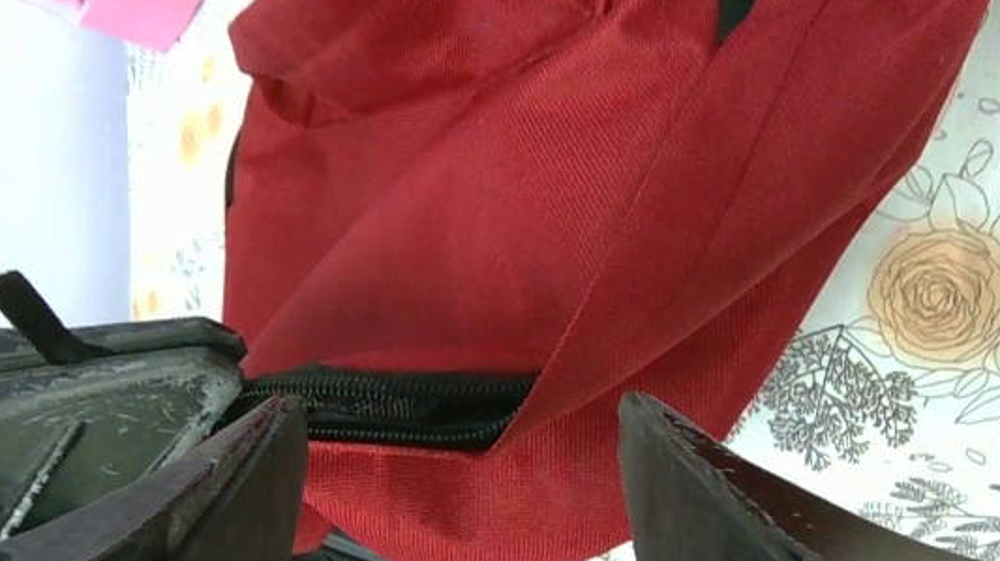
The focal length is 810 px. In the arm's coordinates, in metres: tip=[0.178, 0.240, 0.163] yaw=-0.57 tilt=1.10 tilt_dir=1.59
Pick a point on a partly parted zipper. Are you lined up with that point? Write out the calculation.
Partly parted zipper: pixel (432, 409)
Where the gripper would land if lowered vertically: (537, 403)
Offset right in the image ≈ -0.024 m
Offset up in the image ≈ -0.003 m
Image right, in the arm's axes = (cos(yaw), sin(yaw)) = (cos(-0.57), sin(-0.57)) = (0.842, -0.540)
Image up, in the arm's axes = (-sin(yaw), cos(yaw)) = (0.540, 0.842)
Move = offset right × image right + offset up × image up = -0.024 × (0.842, -0.540) + (-0.003) × (0.540, 0.842) = (-0.022, 0.010) m
New position = tip + move = (0.178, 0.240) + (-0.022, 0.010) = (0.156, 0.250) m
Distance to move = √((-0.022)² + 0.010²) = 0.024 m
Lined up (within 0.02 m)? 0.024 ≥ 0.02, so no
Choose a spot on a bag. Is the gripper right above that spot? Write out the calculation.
Bag: pixel (605, 60)
Where the gripper would land if lowered vertically: (537, 403)
Offset right in the image ≈ -0.011 m, after correcting for the viewing angle (in raw pixels, the point is right of the landing spot)
Offset up in the image ≈ 0.077 m
Image right, in the arm's axes = (cos(yaw), sin(yaw)) = (cos(-0.57), sin(-0.57)) = (0.842, -0.540)
Image up, in the arm's axes = (-sin(yaw), cos(yaw)) = (0.540, 0.842)
Move = offset right × image right + offset up × image up = -0.011 × (0.842, -0.540) + 0.077 × (0.540, 0.842) = (0.032, 0.071) m
New position = tip + move = (0.178, 0.240) + (0.032, 0.071) = (0.210, 0.311) m
Distance to move = √(0.032² + 0.071²) = 0.078 m
Lined up (within 0.02 m)? 0.078 ≥ 0.02, so no
